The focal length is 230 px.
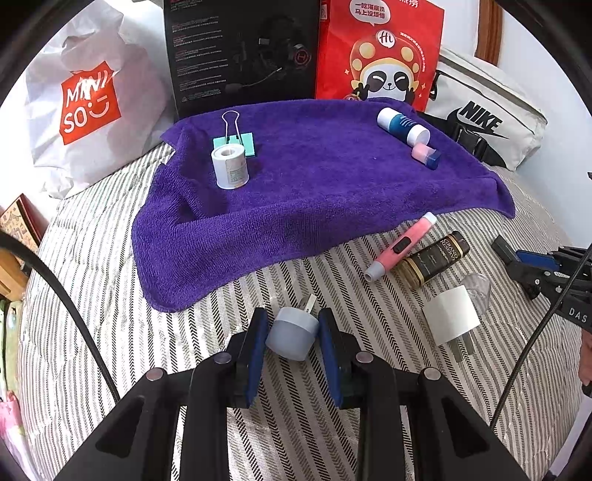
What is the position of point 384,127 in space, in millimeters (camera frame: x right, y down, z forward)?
(131, -185, 267)

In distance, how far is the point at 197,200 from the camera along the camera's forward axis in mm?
138

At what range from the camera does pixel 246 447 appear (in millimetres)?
83

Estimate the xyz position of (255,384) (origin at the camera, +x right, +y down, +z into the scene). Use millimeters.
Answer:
(-14, 48, 75)

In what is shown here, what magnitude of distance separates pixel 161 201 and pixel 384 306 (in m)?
0.15

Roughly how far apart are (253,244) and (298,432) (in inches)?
4.22

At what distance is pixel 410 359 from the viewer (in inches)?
4.36

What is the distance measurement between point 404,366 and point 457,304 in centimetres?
4.7

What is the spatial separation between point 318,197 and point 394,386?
0.11m

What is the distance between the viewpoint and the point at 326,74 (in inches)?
9.86

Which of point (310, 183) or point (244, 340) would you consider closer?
point (244, 340)

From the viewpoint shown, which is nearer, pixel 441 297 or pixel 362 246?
pixel 441 297

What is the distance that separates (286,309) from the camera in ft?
0.37

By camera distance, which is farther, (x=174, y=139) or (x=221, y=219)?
(x=174, y=139)

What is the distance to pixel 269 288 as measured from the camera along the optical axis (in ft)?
0.45

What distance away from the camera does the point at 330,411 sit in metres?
0.10

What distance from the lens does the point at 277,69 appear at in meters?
0.24
